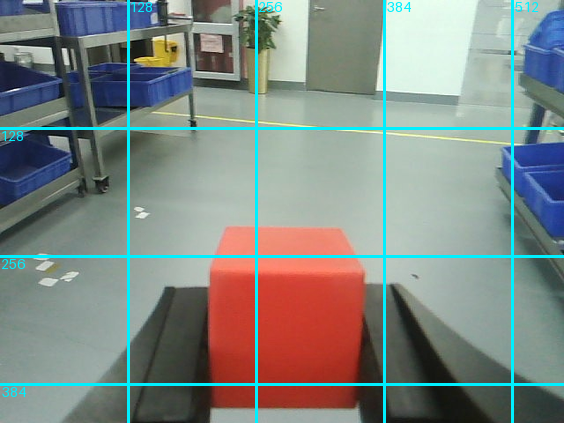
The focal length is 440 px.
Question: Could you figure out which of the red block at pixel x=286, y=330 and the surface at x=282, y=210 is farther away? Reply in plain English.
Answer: I'd go with the surface at x=282, y=210.

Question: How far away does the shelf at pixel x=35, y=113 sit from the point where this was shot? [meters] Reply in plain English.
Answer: Maybe 2.21 m.

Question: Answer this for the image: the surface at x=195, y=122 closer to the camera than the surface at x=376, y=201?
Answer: nope

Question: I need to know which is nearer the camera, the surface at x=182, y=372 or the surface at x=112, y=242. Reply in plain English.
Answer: The surface at x=182, y=372, it seems.

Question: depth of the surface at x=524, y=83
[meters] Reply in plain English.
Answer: It's 2.12 m away.

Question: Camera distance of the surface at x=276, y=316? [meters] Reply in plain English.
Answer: I'd say 0.09 m.

